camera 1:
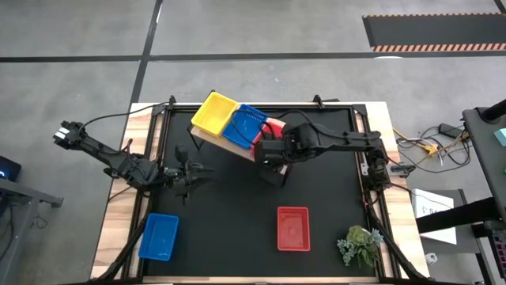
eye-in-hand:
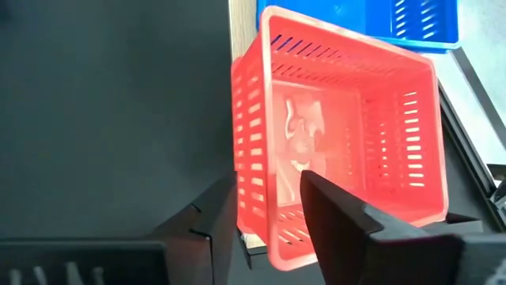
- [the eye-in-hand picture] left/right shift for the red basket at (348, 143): right: 8.2 centimeters
